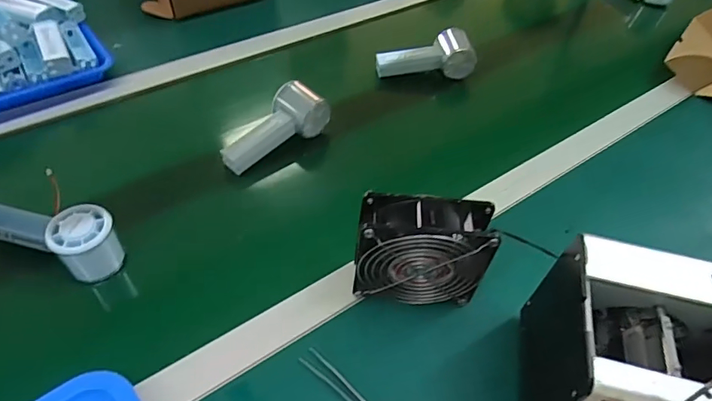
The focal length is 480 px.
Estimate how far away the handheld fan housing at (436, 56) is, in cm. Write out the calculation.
Edges: (375, 55), (476, 54)
True span: about 15.7 cm
Span in the image = sqrt((476 - 375)^2 + (55 - 54)^2) = 101 px
Distance from the camera = focal length * true span / span in the image = 480 * 15.7 / 101 = 74.6 cm
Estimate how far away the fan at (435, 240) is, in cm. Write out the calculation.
Edges: (357, 244), (500, 243)
True span: about 13.5 cm
Span in the image = sqrt((500 - 357)^2 + (244 - 243)^2) = 143 px
Distance from the camera = focal length * true span / span in the image = 480 * 13.5 / 143 = 45.3 cm
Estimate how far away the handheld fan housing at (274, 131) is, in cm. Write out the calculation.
Edges: (314, 93), (236, 175)
True span: about 14.5 cm
Span in the image = sqrt((314 - 236)^2 + (175 - 93)^2) = 113 px
Distance from the camera = focal length * true span / span in the image = 480 * 14.5 / 113 = 61.6 cm
